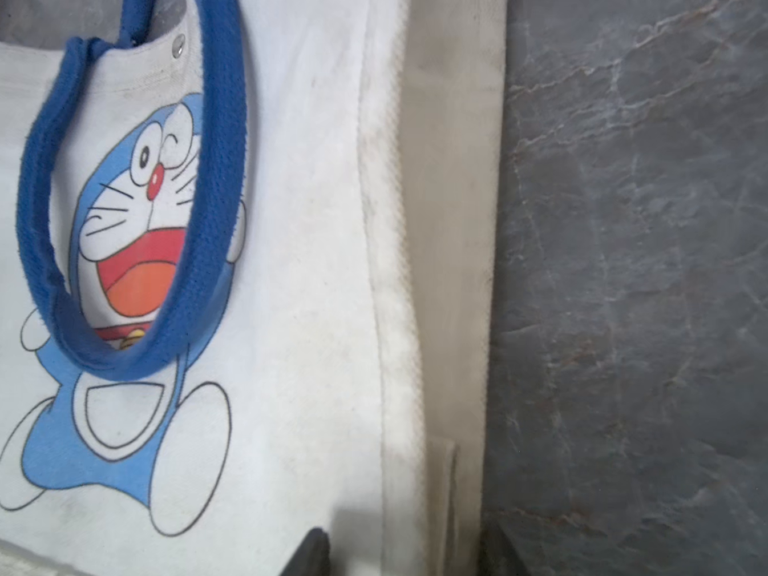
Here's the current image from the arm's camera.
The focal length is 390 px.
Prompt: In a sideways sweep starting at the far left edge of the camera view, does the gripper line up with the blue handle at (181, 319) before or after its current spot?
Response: before

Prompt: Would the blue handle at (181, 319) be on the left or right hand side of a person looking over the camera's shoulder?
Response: left

